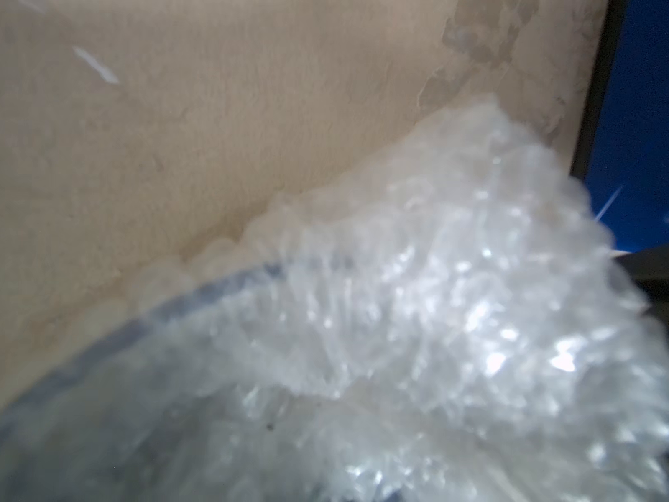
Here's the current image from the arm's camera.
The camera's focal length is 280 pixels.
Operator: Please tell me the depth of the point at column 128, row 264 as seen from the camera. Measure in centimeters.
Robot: 7.1
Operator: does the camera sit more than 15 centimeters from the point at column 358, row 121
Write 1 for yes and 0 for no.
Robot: 0
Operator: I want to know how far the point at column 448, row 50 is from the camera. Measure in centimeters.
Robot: 11.0
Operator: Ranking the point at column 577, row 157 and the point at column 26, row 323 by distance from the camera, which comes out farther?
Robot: point at column 577, row 157
